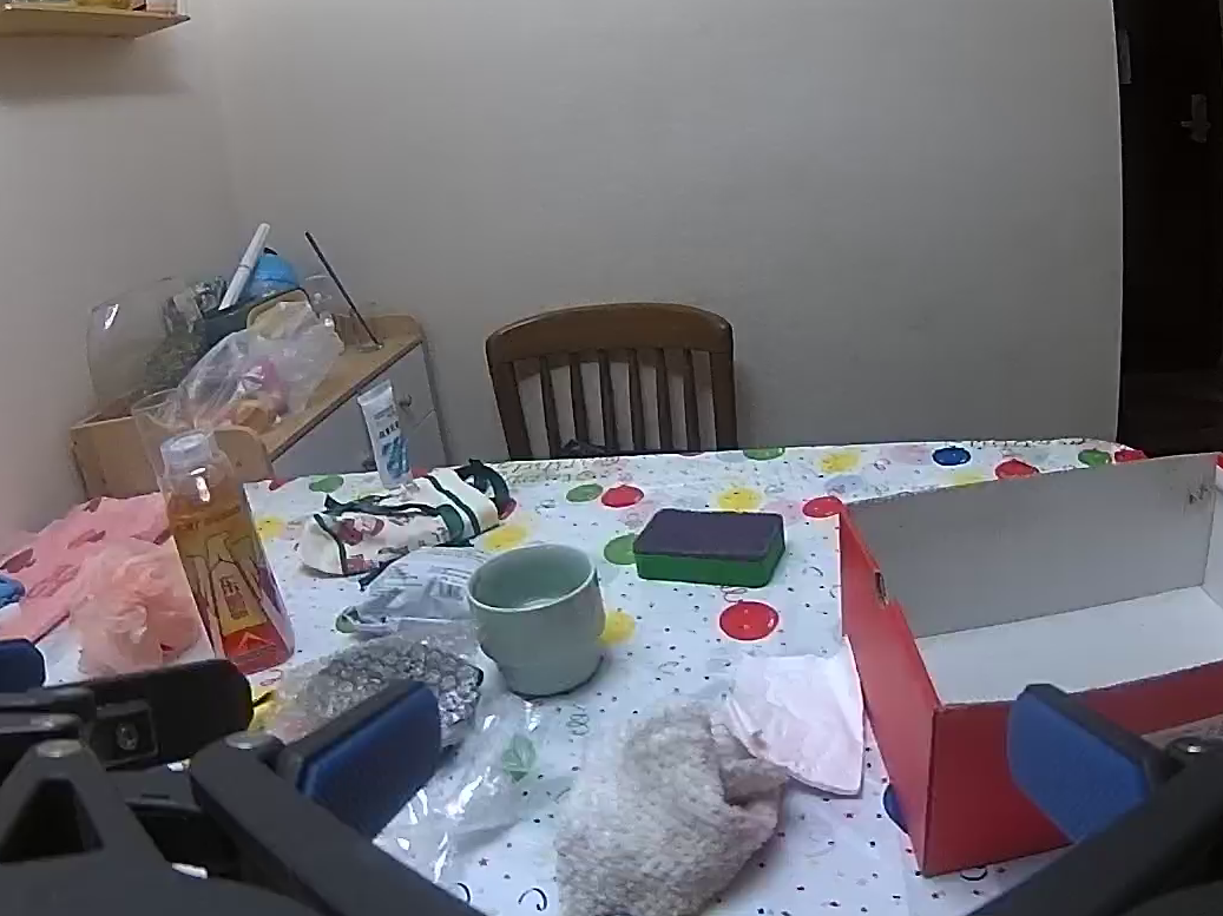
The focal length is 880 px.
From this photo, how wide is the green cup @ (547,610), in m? 0.077 metres
